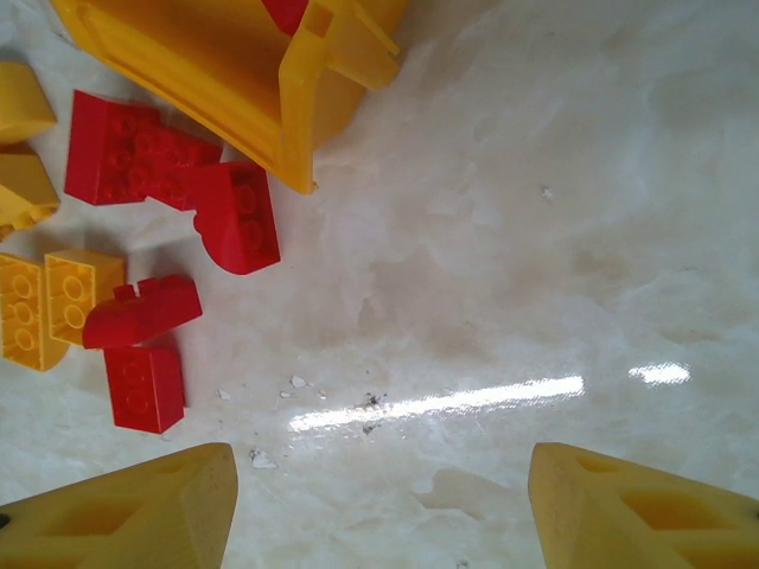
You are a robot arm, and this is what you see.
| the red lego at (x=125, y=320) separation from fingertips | 164 millimeters. |
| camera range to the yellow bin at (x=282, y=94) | 136 millimeters. |
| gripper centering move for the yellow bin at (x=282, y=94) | 29 millimeters left / 65 millimeters up. |
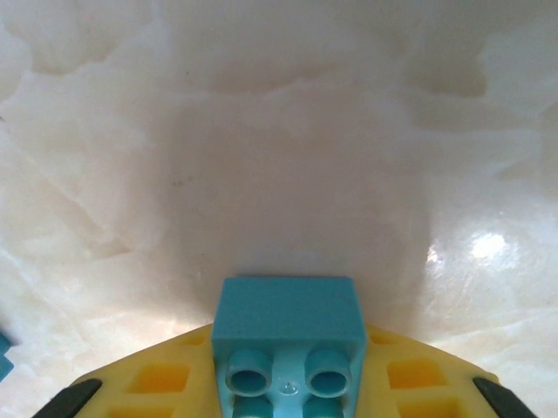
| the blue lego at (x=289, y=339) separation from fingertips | 28 millimeters. |
